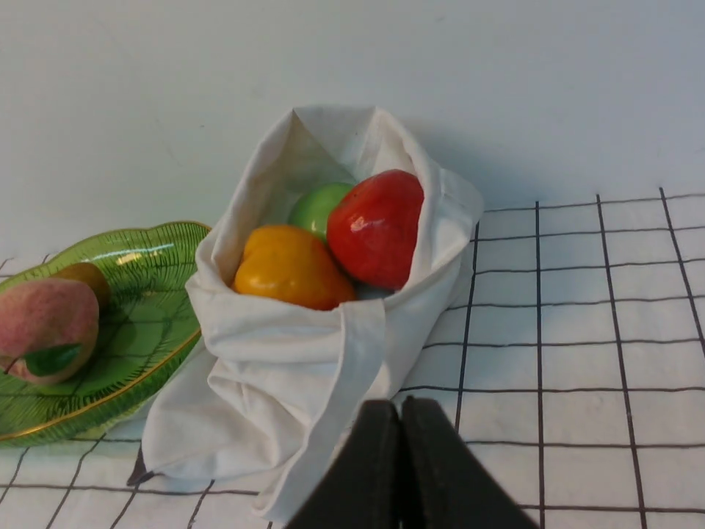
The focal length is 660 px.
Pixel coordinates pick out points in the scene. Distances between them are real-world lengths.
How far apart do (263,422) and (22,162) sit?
378 mm

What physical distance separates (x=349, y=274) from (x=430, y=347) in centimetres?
7.5

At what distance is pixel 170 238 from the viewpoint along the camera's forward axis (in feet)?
1.94

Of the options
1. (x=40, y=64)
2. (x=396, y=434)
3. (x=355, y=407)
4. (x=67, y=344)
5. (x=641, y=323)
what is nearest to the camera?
(x=396, y=434)

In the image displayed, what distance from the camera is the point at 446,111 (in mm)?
526

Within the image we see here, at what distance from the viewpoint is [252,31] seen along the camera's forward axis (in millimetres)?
511

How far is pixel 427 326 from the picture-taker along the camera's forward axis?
410 millimetres

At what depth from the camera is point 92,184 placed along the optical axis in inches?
24.83

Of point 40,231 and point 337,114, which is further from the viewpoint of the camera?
point 40,231

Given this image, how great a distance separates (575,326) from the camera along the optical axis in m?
0.44

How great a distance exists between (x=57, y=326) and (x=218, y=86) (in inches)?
8.75

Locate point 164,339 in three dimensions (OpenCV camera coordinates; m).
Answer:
(-0.148, 0.059, 0.531)

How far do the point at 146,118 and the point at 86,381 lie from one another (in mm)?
223

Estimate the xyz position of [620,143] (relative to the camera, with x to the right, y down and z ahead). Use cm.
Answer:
(21.1, -9.5, 51.9)

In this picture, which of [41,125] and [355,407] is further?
[41,125]

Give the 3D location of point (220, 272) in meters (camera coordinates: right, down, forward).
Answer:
(-0.087, 0.005, 0.441)

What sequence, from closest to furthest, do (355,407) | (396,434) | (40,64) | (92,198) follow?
(396,434) < (355,407) < (40,64) < (92,198)

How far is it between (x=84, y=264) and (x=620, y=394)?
43.5 cm

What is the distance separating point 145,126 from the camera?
58.1 cm

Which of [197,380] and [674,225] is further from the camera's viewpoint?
[674,225]

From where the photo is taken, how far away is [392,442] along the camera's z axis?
9.7cm

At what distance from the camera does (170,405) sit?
42.6cm

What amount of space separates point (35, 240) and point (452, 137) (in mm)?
435
